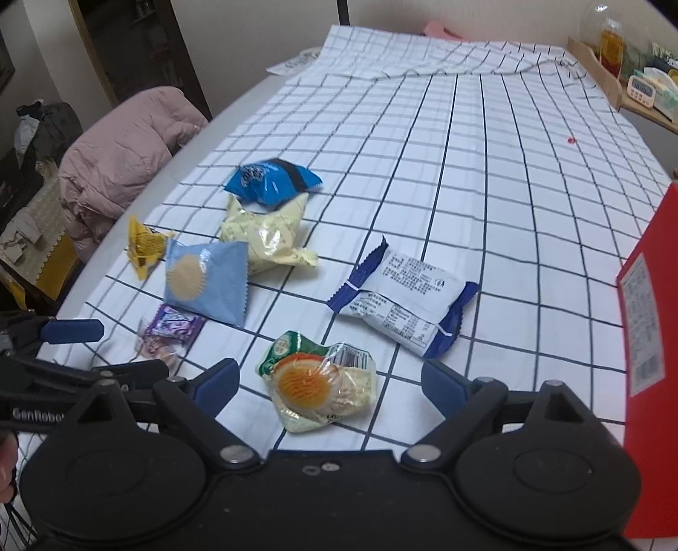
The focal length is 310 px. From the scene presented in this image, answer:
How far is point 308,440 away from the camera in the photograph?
167 mm

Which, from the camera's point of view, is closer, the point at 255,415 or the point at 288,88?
the point at 255,415

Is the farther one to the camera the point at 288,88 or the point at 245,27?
the point at 245,27

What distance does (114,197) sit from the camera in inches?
27.92

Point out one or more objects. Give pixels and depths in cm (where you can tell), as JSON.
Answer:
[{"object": "green-and-orange packet", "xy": [319, 382], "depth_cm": 15.4}, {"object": "red box", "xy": [650, 339]}]

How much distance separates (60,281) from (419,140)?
5.873 feet

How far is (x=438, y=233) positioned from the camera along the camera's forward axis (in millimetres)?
251

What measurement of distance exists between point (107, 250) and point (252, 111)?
33.2 cm

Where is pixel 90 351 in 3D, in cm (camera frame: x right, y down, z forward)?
(-23.3, 6.9, 22.4)

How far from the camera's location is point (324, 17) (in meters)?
0.723

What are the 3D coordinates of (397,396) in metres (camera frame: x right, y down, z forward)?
(0.035, 0.072, 0.177)

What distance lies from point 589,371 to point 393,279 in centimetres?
15.6

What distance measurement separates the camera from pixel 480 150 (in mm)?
322

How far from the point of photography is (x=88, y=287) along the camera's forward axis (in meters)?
0.279

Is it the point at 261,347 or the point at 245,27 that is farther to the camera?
the point at 245,27

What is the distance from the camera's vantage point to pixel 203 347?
215 millimetres

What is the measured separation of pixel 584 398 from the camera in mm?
150

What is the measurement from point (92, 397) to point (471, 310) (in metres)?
0.213
